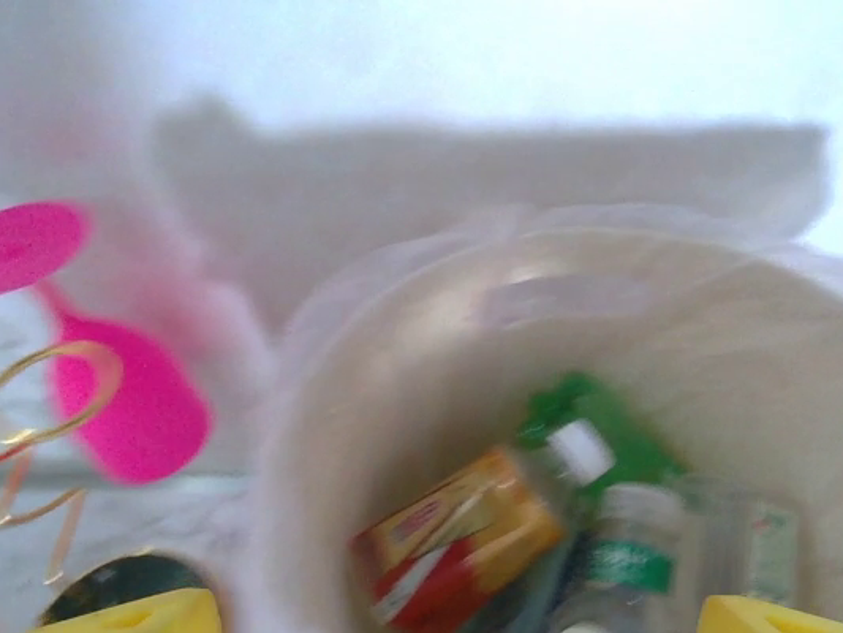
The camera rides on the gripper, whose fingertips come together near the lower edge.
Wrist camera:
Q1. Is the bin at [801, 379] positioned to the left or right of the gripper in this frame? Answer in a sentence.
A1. Compared with the jaws, the bin at [801, 379] is off to the right.

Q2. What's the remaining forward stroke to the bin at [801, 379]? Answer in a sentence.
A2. The approach depth from the fingertips to the bin at [801, 379] is about 0.183 m.

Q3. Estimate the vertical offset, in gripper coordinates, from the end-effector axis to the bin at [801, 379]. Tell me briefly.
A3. It's 0.041 m down in the gripper's frame.

